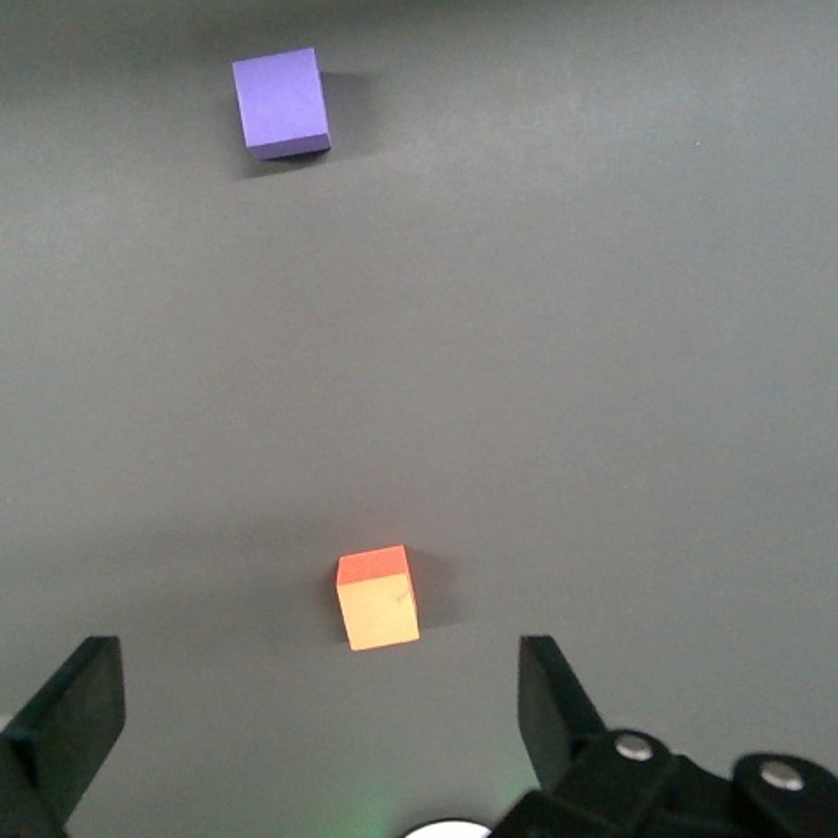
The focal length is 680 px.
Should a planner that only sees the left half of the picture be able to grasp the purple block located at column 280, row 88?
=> yes
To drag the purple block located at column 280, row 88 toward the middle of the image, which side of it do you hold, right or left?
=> right
